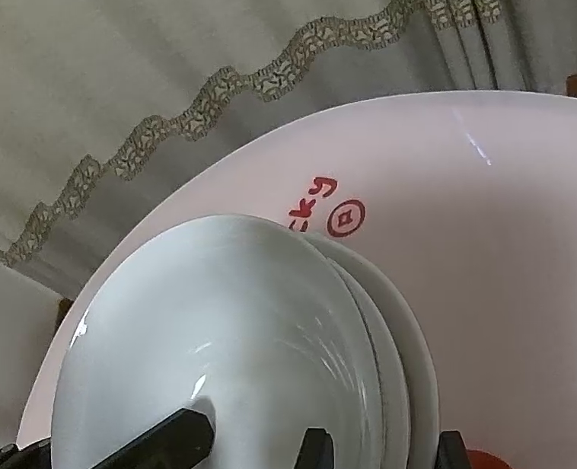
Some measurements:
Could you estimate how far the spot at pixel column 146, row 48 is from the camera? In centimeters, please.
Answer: 85.1 centimeters
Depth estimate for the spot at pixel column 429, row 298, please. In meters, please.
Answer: 0.191 meters
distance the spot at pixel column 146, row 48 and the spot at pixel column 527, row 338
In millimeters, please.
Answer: 890 millimeters
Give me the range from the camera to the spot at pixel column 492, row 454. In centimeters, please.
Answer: 14.3 centimeters
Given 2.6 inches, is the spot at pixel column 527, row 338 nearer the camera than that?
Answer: No
